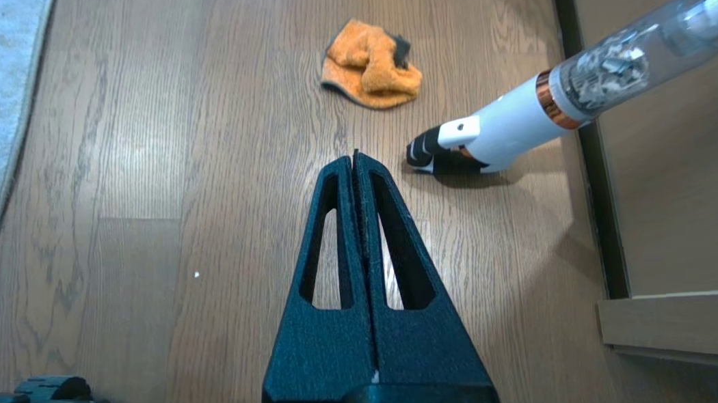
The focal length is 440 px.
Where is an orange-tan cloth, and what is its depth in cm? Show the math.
Pixel: (368, 71)
Endpoints: (329, 46), (419, 90)
Size in pixels = √((419 - 329)² + (90 - 46)²) = 100 px
Real size ≈ 17.0 cm
Depth = focal length · real size / size in pixels = 440 · 17.0 / 100 = 74.8 cm
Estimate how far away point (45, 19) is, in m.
0.780
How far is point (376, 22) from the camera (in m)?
0.794
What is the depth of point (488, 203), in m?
0.688
